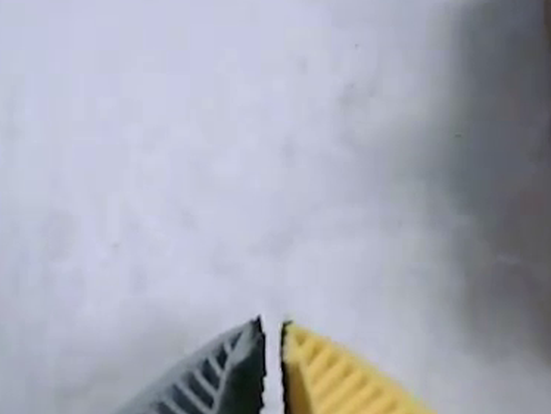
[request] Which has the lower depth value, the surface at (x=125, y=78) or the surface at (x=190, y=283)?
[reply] surface at (x=190, y=283)
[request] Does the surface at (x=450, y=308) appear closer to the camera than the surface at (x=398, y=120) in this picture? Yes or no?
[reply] yes
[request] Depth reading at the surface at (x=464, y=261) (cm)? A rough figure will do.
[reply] 18
